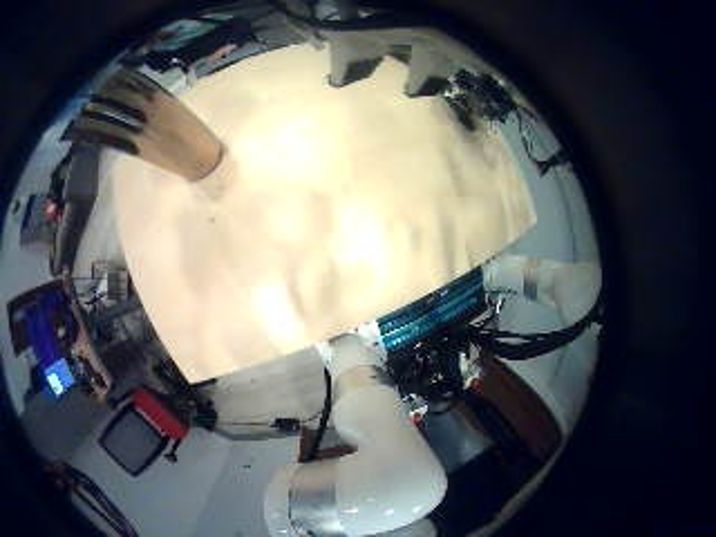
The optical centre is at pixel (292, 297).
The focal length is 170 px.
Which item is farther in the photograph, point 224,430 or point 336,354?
point 224,430

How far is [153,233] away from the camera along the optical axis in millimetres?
289

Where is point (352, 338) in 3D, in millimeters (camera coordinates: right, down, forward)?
(116, 84, 325)

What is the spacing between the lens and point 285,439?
142.6 cm

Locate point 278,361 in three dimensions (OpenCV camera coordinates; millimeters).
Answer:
(-132, 507, 1278)

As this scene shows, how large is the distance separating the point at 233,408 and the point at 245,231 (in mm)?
1840

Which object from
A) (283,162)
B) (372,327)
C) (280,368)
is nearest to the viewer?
(283,162)

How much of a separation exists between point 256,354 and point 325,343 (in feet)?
0.488

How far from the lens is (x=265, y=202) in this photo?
25.9cm

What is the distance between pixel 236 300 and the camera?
0.309m

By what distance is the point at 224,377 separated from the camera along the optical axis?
138.4 cm

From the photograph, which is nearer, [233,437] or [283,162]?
[283,162]

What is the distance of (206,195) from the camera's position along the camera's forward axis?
0.262 m

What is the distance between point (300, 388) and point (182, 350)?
1.208m

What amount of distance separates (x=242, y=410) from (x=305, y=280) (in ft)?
5.831

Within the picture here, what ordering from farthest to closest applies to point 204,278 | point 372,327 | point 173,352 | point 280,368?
point 280,368
point 173,352
point 372,327
point 204,278

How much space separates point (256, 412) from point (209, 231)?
1768mm

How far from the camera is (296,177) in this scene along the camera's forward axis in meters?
0.243

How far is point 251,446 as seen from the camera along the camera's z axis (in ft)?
4.616

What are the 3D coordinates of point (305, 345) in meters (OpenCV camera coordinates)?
(0.020, 0.094, 0.321)

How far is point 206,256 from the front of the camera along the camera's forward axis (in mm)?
292

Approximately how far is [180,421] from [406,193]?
1.695 m

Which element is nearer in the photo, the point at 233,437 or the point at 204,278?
the point at 204,278
